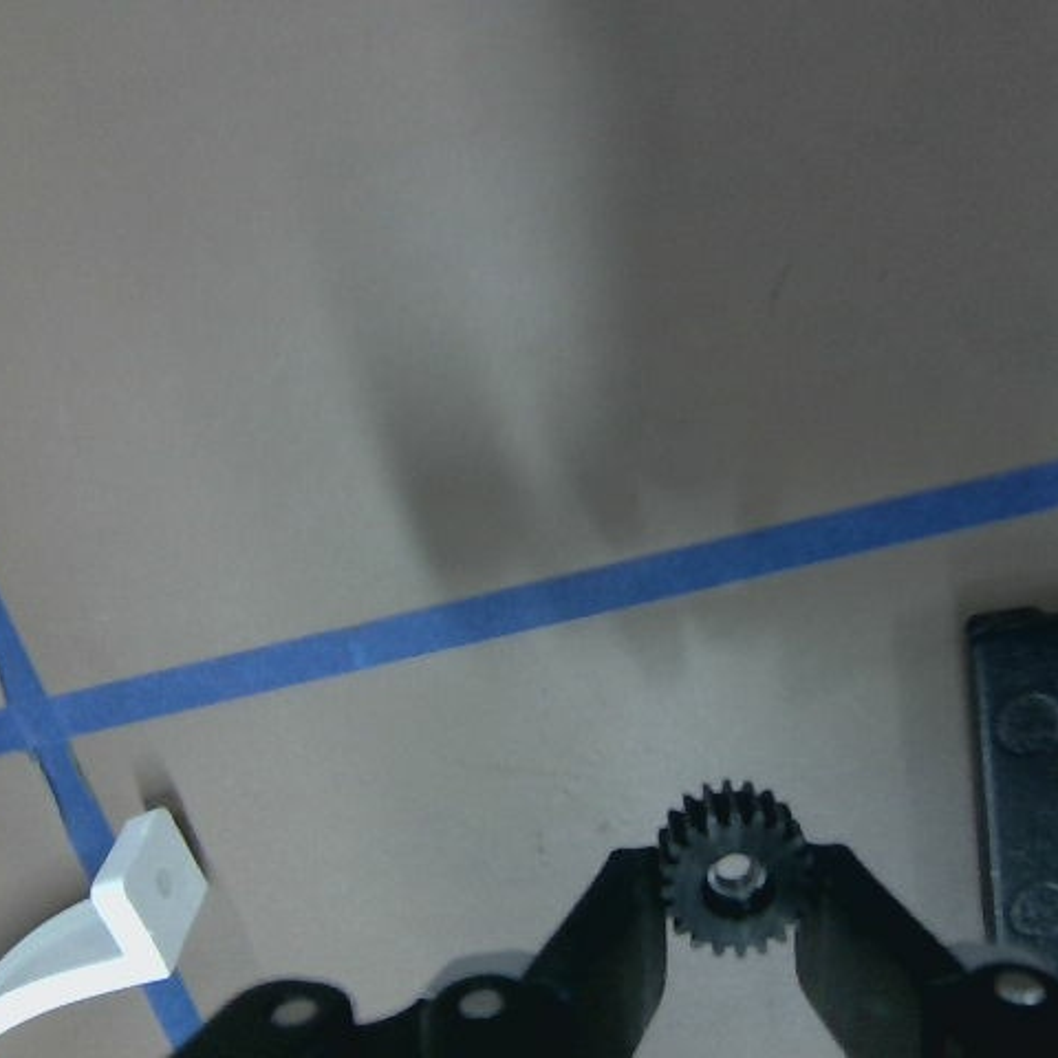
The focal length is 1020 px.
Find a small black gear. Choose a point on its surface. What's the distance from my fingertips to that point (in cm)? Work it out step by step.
Where the fingertips would meet: at (726, 899), depth ~ 16.0 cm
Small black gear: at (737, 858), depth ~ 15.0 cm
Ahead = object depth - fingertip depth = 15.0 - 16.0 = -1.0 cm
Right of the fingertips ~ 0.1 cm
Down from the fingertips ~ -1.0 cm
Straight-line distance = sqrt(ahead**2 + right**2 + down**2) = sqrt((-1.0)**2 + 0.1**2 + (-1.0)**2) = 1.4 cm
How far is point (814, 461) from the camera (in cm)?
19.9
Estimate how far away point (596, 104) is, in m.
0.181
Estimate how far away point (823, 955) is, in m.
0.130
